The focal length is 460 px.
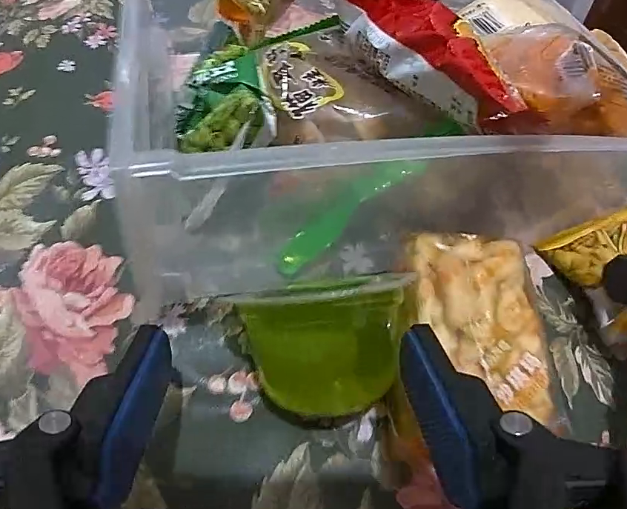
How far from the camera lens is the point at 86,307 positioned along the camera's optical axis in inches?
5.90

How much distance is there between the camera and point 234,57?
156 millimetres

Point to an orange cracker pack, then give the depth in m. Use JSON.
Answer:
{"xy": [495, 324], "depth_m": 0.131}

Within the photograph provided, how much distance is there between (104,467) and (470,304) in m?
0.11

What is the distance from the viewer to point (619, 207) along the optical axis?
19.3cm

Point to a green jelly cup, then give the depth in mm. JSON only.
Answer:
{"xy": [332, 376], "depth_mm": 130}

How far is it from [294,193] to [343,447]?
81 mm

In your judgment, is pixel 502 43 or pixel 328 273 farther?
pixel 502 43

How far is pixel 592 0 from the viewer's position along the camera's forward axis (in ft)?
5.28

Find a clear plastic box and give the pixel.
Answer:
[362, 155]

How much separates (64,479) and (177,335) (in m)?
0.09

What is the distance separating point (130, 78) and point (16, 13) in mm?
266

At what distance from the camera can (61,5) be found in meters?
0.24

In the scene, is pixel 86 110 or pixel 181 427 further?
pixel 86 110

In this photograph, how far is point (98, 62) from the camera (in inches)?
8.39

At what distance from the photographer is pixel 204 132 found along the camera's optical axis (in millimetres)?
147

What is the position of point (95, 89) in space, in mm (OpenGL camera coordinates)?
(-111, 83, -202)

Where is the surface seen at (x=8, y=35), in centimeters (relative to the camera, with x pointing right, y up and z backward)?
(-19.6, 13.8, -22.0)

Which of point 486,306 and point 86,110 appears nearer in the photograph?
point 486,306

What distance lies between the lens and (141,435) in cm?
8.8
